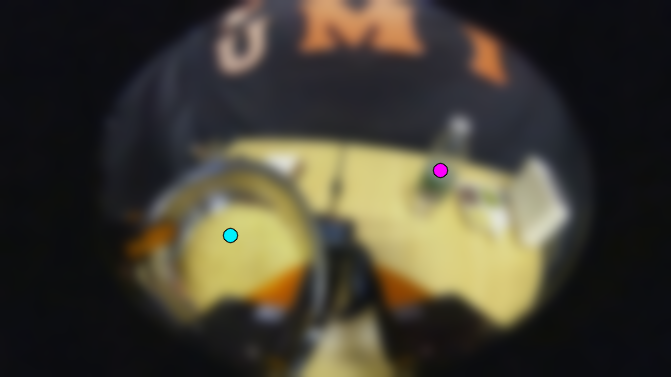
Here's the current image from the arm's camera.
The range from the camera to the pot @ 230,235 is 18.0 centimeters.
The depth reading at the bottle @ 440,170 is 20.5 centimeters.
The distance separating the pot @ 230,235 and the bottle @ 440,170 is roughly 30.5 centimeters.
